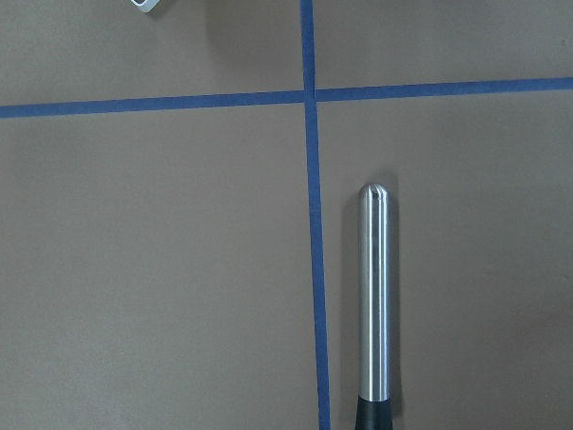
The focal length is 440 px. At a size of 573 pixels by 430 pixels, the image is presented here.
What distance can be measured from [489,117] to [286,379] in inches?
10.82

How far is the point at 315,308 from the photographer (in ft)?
1.22

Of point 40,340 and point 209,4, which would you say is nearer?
point 209,4

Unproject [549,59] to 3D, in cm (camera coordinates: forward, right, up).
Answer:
(35.4, 21.1, 12.5)

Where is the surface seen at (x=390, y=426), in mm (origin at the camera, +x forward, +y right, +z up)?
(361, 85, -173)

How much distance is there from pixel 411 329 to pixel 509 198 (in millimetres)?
135

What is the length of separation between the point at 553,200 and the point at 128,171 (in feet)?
1.15

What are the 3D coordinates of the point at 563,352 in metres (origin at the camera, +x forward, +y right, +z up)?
(0.373, 0.234, -0.116)

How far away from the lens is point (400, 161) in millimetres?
362

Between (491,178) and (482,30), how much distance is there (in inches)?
4.65

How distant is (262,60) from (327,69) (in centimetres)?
5.3

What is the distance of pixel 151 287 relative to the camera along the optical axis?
1.223ft

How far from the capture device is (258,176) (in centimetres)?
36.4

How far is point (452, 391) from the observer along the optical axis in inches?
14.82

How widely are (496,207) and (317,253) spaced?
0.15m

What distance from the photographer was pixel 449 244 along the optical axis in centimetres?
36.7

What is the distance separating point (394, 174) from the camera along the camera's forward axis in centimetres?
36.3

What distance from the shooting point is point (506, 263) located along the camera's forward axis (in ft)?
1.21

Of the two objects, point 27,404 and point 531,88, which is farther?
point 27,404

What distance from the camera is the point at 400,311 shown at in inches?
14.62
